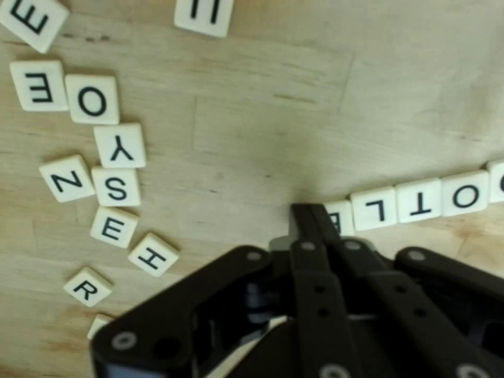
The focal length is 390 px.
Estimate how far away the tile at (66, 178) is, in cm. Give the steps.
Actual span ≈ 1.9 cm
Endpoints: (61, 159), (72, 200)
Span in pixels = √((72 − 61)² + (200 − 159)²) = 42 px
Distance from the camera = focal length × actual span / span in pixels = 390 × 1.9 / 42 = 17.6 cm
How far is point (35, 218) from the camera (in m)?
0.18
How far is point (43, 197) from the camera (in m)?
0.17
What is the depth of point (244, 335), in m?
0.12
